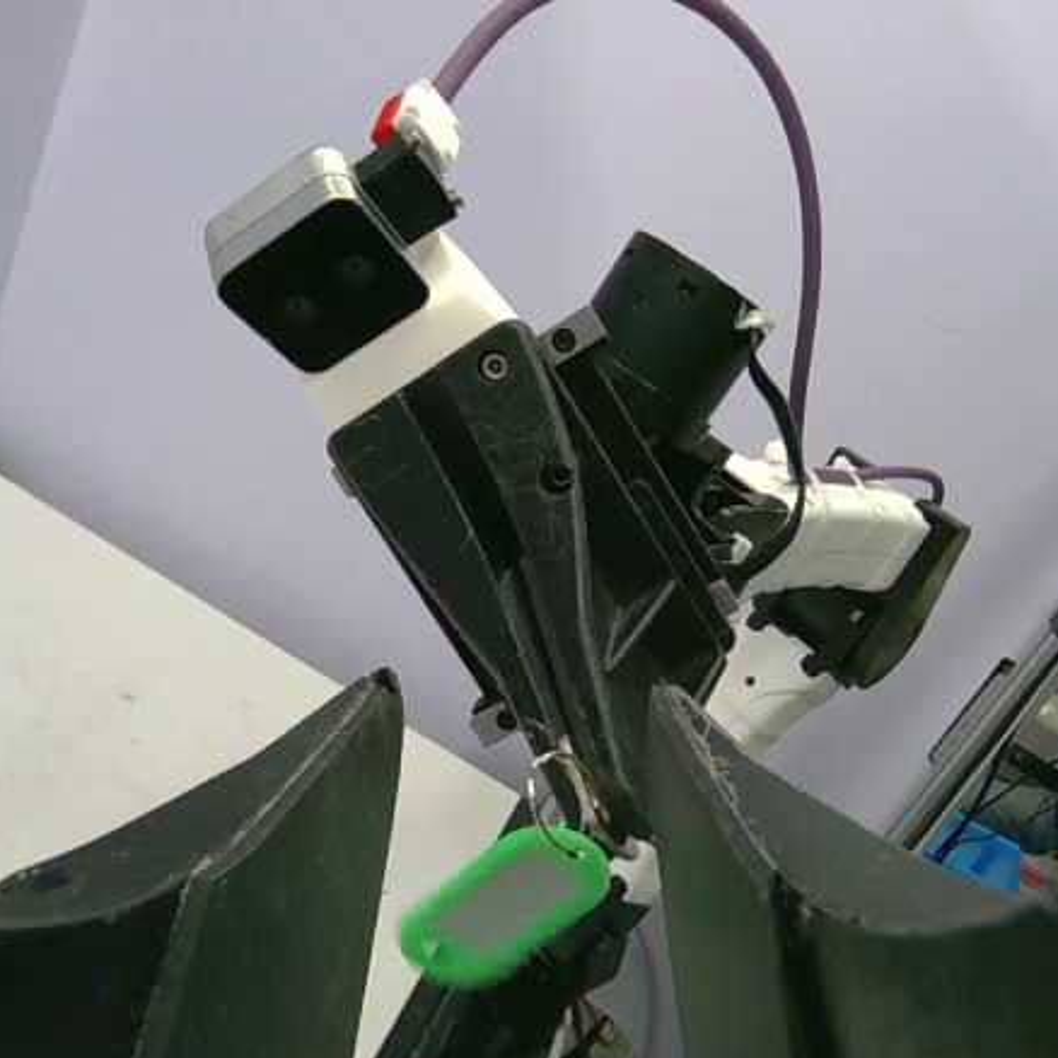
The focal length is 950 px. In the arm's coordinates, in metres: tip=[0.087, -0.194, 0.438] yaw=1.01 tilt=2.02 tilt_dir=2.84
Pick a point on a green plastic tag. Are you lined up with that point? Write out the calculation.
Green plastic tag: at (537, 880)
Where the gripper would land if it went straight down: below the picture
Error right in the picture ≈ 0.019 m
Error up in the picture ≈ 0.000 m
Picture right, in the arm's axes = (cos(yaw), sin(yaw)) = (cos(1.01), sin(1.01)) = (0.532, 0.847)
Picture up, in the arm's axes = (-sin(yaw), cos(yaw)) = (-0.847, 0.532)
Move = error right × picture right + error up × picture up = 0.019 × (0.532, 0.847) + 0.000 × (-0.847, 0.532) = (0.010, 0.016) m
Target = tip + move = (0.087, -0.194) + (0.010, 0.016) = (0.097, -0.178) m
Length of the move = √(0.010² + 0.016²) = 0.019 m
Lined up (within 0.02 m)? 0.019 < 0.02, so yes
